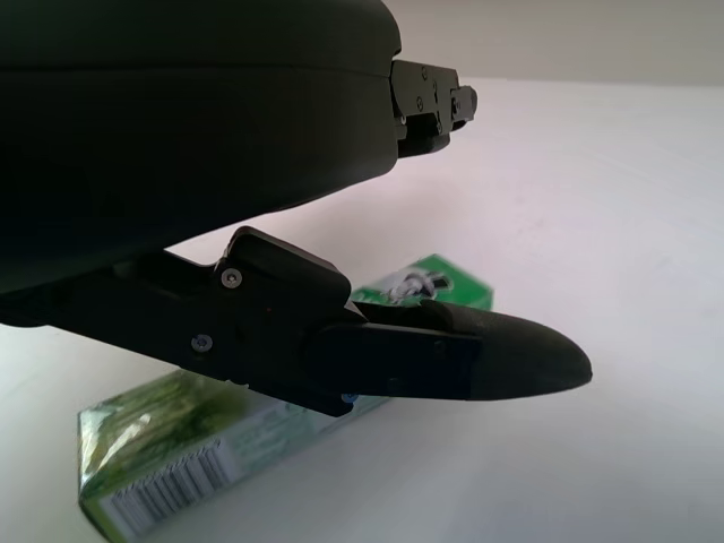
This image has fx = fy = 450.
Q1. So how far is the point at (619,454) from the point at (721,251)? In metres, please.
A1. 0.133 metres

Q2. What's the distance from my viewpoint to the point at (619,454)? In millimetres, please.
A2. 148 millimetres

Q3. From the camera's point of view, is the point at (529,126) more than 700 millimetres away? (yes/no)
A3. no

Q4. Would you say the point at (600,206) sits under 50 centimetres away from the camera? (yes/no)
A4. yes

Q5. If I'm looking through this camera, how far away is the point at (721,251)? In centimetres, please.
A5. 21.6 centimetres

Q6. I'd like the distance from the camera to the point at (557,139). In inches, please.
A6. 14.0 inches

